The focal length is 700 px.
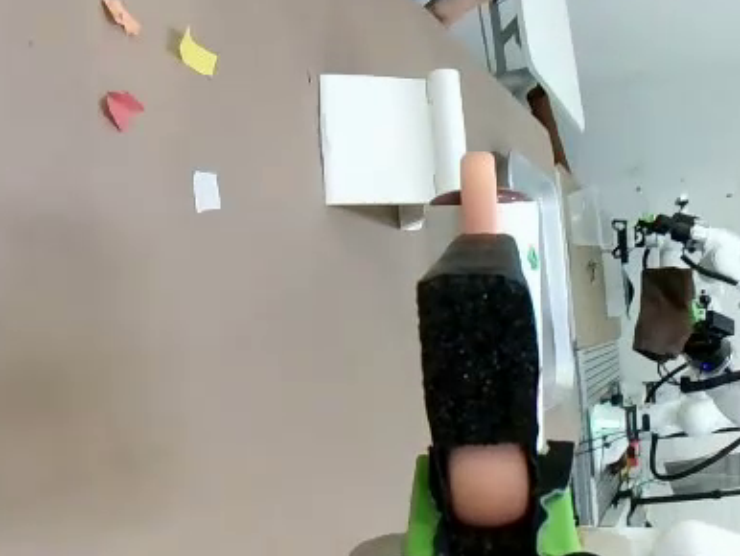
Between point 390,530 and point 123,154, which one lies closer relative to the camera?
point 123,154

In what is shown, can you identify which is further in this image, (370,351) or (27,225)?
(370,351)

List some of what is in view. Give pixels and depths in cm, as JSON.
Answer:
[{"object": "scraps", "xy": [123, 106], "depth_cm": 33.3}]

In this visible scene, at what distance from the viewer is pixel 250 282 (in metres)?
0.420

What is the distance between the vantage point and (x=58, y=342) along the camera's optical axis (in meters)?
0.286

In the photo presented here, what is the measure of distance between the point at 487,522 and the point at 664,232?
225.3cm

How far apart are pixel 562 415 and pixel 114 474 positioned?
0.976 meters

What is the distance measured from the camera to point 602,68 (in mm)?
4050

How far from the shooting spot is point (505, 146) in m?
0.980

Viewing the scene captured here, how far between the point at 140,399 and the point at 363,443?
23.1cm

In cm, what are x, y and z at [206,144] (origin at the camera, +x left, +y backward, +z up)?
(9.6, -39.2, 7.6)

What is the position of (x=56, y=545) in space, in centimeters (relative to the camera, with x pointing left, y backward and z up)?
(13.7, -26.6, -11.5)

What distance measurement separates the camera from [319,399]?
0.469 meters

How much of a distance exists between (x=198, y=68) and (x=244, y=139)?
57mm

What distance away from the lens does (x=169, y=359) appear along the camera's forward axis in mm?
349

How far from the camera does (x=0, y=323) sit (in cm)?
26.0

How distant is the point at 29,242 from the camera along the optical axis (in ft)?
0.912

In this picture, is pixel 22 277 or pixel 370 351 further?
pixel 370 351
